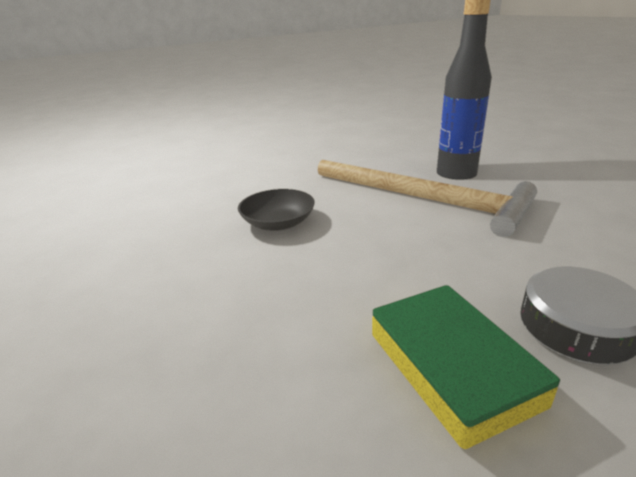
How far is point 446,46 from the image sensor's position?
199.9 centimetres

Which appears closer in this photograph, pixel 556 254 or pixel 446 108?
pixel 556 254

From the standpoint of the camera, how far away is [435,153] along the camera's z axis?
0.722 metres

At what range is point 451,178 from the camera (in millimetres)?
619

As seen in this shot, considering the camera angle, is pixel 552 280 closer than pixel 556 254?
Yes

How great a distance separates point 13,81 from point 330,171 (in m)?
1.726

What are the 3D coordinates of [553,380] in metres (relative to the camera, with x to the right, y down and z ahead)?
(0.149, 0.090, 0.266)

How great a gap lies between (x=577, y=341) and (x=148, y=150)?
2.508 feet

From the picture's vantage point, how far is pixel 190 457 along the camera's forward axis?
26.2 cm

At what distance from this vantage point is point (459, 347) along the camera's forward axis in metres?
0.294

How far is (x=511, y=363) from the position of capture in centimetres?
27.9

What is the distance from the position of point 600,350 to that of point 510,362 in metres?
0.074

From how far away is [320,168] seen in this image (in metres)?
0.639

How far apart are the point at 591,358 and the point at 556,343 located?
24 millimetres

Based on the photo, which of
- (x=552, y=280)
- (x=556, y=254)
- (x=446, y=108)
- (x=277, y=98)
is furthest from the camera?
(x=277, y=98)

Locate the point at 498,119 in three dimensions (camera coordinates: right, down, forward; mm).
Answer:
(378, -249, 881)

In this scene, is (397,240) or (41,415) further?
(397,240)

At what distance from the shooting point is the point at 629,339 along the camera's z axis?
0.293 m

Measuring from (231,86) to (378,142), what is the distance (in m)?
0.768

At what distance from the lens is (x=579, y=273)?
0.349 metres

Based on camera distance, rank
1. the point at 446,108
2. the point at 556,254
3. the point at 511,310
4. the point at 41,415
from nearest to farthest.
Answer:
the point at 41,415
the point at 511,310
the point at 556,254
the point at 446,108

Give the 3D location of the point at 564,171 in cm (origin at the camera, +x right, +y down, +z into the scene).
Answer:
(36.7, -10.0, 62.6)

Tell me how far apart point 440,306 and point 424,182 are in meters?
0.259
